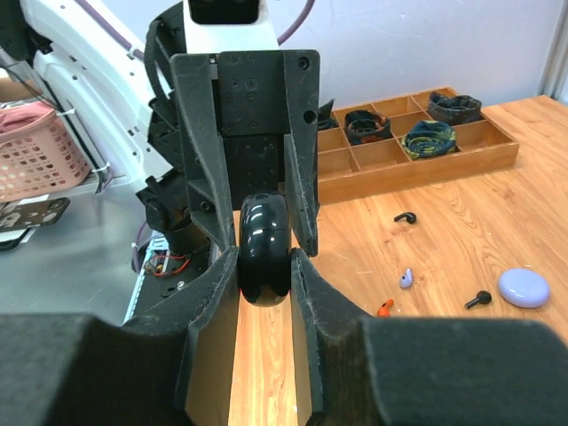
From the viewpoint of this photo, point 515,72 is 744 millimetres away.
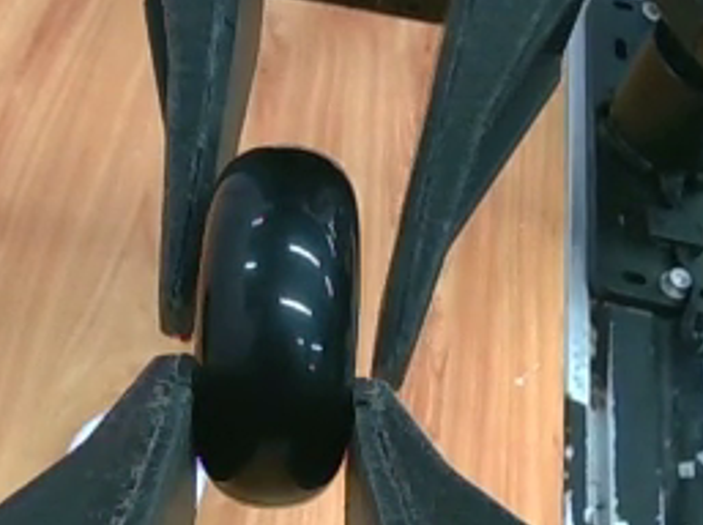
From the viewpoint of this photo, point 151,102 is 487 millimetres away.
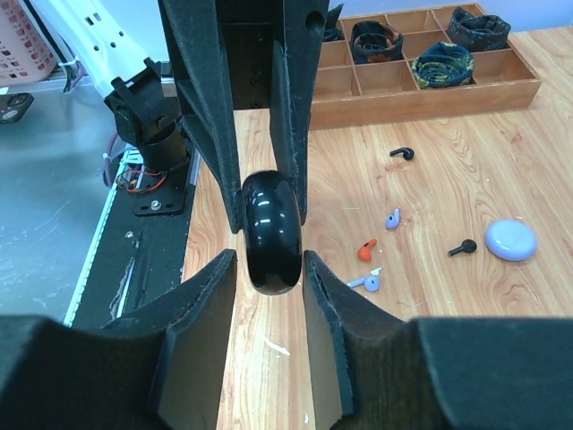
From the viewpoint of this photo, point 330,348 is 67 millimetres away.
